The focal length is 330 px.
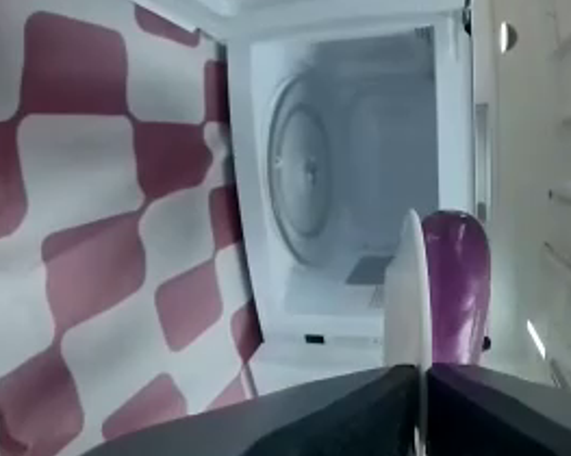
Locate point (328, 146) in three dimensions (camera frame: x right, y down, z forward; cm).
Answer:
(6.2, -12.5, 49.8)

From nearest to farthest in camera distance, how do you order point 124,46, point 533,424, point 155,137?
1. point 533,424
2. point 124,46
3. point 155,137

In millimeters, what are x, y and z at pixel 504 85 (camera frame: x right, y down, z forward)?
(3158, -2195, 3888)

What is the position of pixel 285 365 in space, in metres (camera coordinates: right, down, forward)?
(-0.006, 0.148, 0.356)

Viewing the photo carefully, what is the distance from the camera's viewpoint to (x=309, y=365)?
1.132 feet

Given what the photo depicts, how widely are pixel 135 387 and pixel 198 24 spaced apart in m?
0.300

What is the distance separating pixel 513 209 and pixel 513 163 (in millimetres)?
759

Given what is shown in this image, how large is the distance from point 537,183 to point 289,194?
17.520ft

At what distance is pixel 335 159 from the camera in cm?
51.9

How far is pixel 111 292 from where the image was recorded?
0.244 m

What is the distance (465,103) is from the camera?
237mm

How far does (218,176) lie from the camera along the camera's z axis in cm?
36.1

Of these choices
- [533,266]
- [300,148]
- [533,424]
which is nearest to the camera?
[533,424]

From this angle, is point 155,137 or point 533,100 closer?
point 155,137

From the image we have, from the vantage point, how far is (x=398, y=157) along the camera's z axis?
50.8 cm

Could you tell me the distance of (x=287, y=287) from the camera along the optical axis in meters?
0.395

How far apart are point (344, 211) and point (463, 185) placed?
0.969 ft

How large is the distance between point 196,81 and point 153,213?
13.9 centimetres

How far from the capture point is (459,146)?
0.250m

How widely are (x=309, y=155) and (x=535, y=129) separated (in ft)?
17.055

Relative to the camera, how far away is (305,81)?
0.411 metres

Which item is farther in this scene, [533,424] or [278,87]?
[278,87]

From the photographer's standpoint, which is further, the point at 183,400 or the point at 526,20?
the point at 526,20
